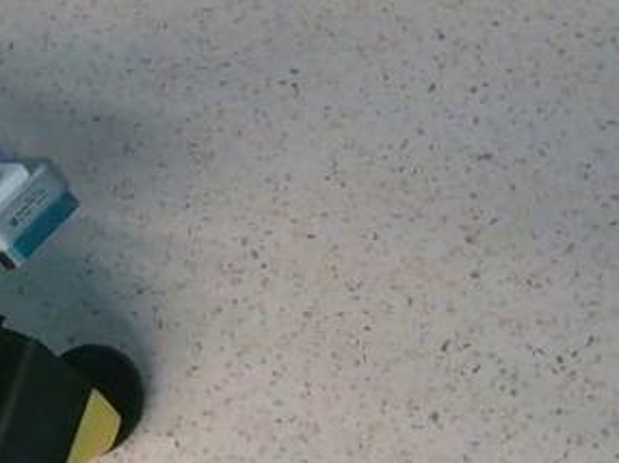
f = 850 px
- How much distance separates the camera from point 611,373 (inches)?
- around 15 inches
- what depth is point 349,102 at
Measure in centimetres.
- around 44 centimetres
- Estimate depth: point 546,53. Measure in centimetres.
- around 44 centimetres
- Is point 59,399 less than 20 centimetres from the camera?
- no
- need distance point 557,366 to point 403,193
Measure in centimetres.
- around 11 centimetres
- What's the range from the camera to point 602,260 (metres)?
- around 0.40 metres
